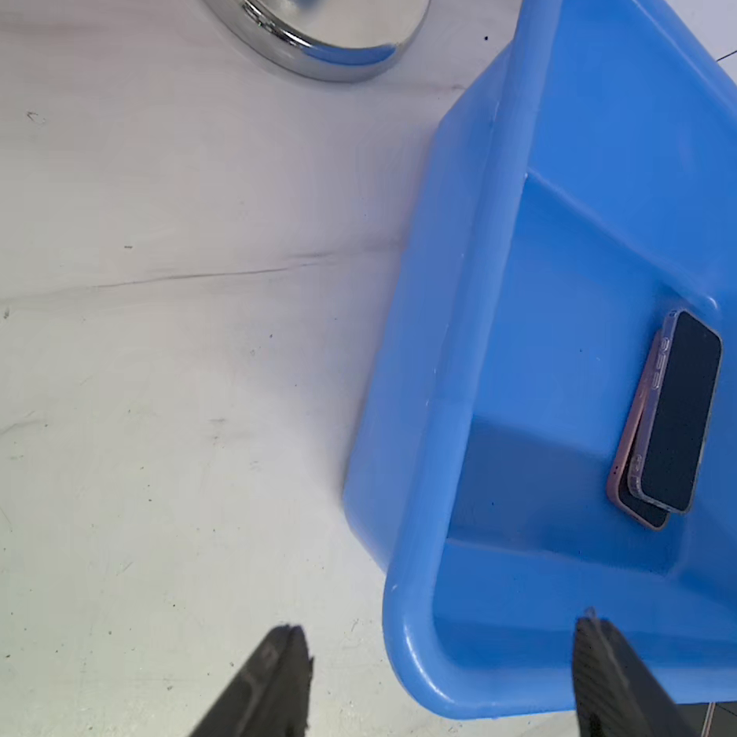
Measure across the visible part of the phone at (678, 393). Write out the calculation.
Physical span ≈ 15.1 cm
Endpoints: (655, 504), (694, 317)
Span in the image = √((694 - 655)² + (504 - 317)²) = 191 px
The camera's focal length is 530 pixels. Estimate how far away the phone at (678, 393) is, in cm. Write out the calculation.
Depth = focal length · physical span / span in the image = 530 · 15.1 / 191 = 41.9 cm
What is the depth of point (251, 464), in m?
0.271
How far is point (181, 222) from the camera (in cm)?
25.3
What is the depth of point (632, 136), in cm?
32.2
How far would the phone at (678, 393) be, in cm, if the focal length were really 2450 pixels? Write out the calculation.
Depth = focal length · physical span / span in the image = 2450 · 15.1 / 191 = 193.7 cm
